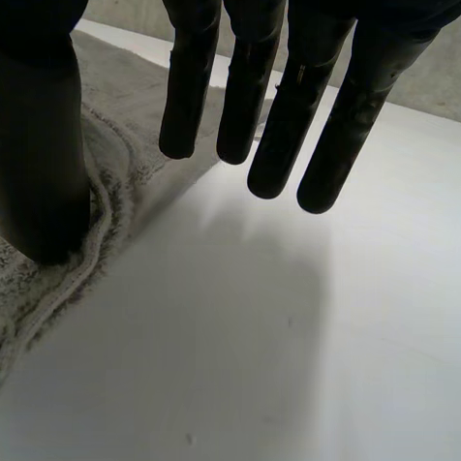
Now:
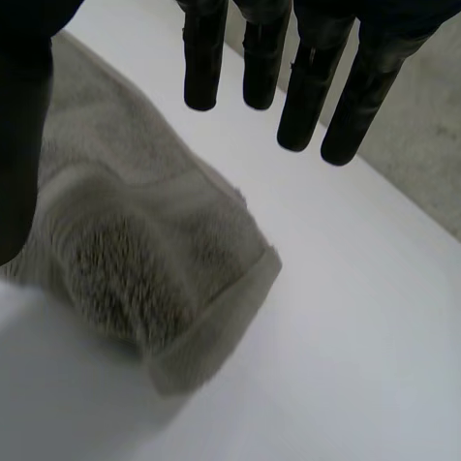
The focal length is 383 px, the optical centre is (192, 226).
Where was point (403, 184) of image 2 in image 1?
[400, 97]
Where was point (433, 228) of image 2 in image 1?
[451, 125]
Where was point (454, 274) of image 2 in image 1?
out of view
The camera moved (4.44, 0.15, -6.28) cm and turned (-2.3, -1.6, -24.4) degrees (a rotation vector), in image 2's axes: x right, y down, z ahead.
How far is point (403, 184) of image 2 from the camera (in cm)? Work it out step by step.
Same point in image 1: (400, 97)
Lens distortion: small
Corrected for the turn = (400, 97) rotated by (2.3, 1.6, 24.4) degrees = (455, 181)
Shift in x = 455 - 403 = 52 px
Pixels from centre = 455 - 192 = 263 px
Depth = (focal length * move right - pixels from centre * move ahead) / shift = (383 * 4.44 - 263 * (-6.28)) / 52 = (1700.52 - (-1651.64)) / 52 = 3352.16 / 52 = 64.5 cm
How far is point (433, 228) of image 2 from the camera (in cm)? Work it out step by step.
Same point in image 1: (451, 125)
Lens distortion: small
Corrected for the turn = (451, 125) rotated by (2.3, 1.6, 24.4) degrees = (491, 229)
Shift in x = 491 - 433 = 58 px
Pixels from centre = 491 - 192 = 299 px
Depth = (focal length * move right - pixels from centre * move ahead) / shift = (383 * 4.44 - 299 * (-6.28)) / 58 = (1700.52 - (-1877.72)) / 58 = 3578.24 / 58 = 61.7 cm
